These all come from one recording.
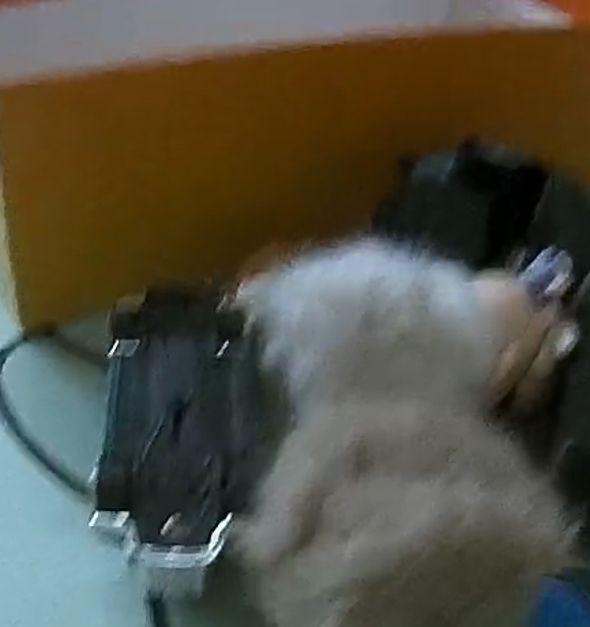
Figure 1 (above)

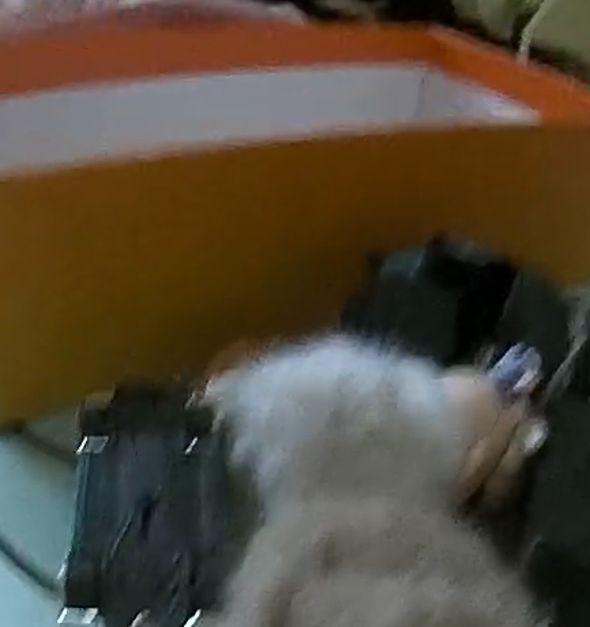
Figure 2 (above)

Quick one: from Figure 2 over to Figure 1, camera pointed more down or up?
down
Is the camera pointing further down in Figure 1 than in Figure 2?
yes
